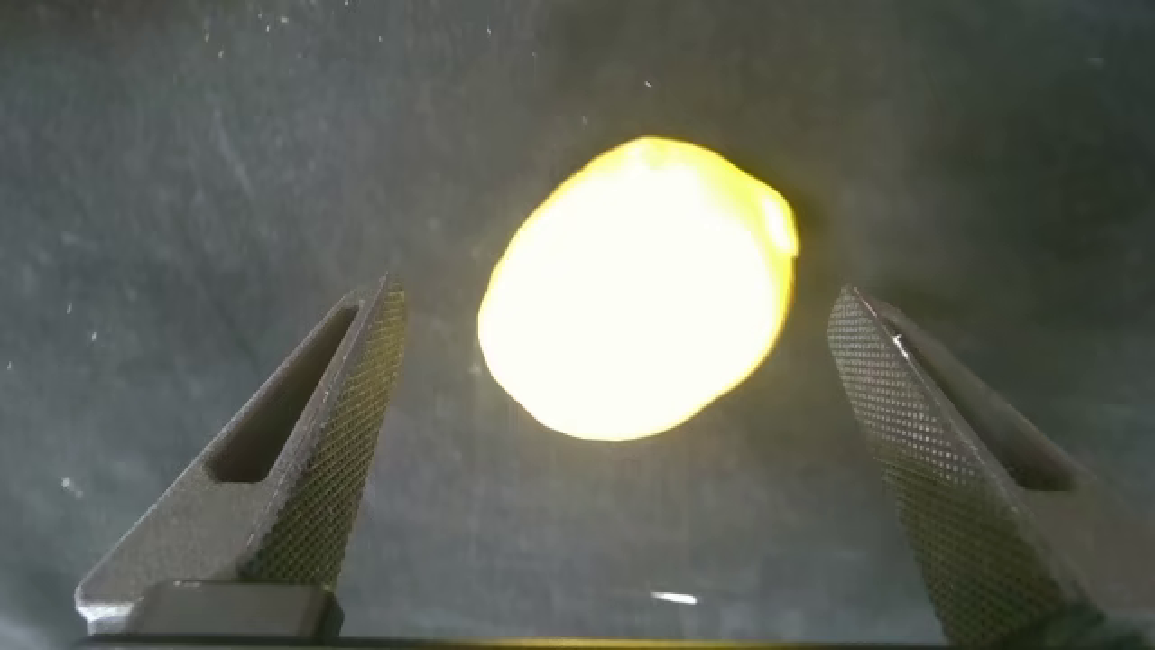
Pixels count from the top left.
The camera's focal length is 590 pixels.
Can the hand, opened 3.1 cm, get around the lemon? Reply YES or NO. NO
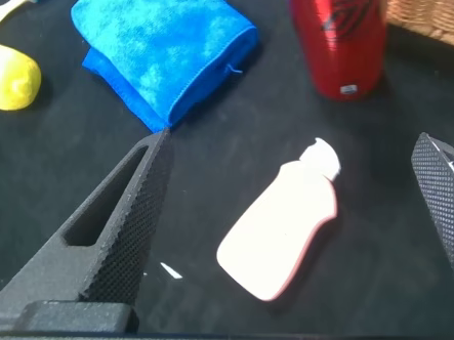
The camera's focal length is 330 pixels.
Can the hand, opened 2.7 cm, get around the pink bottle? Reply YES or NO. NO
